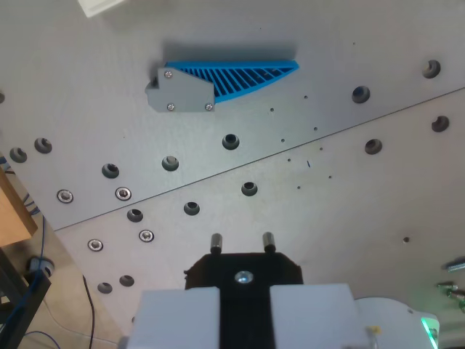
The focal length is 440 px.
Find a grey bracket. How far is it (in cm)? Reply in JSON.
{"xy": [180, 91], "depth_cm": 40.4}
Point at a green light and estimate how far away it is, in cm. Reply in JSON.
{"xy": [429, 327], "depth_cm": 59.1}
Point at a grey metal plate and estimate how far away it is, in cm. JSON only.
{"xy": [342, 217], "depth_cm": 51.9}
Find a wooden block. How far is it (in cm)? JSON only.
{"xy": [13, 214], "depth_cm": 50.6}
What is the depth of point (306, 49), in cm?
43.0
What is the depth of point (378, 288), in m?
0.57
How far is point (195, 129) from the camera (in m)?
0.47
